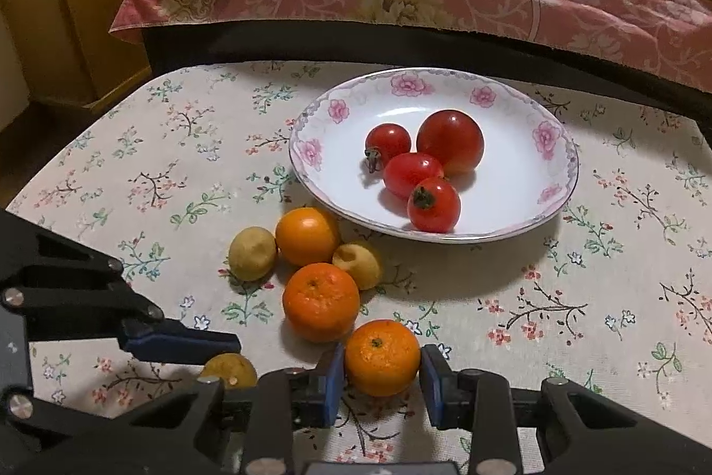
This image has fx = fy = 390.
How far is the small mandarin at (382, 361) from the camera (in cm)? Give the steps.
Real span ≈ 3.0 cm
Opposite edges: (382, 319), (382, 397)
Span in pixels = 397 - 319 = 78 px
Depth = focal length · real span / span in pixels = 390 · 3.0 / 78 = 15.0 cm
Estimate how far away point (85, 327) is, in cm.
11.4
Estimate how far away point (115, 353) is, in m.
0.178
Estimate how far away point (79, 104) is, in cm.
63.0
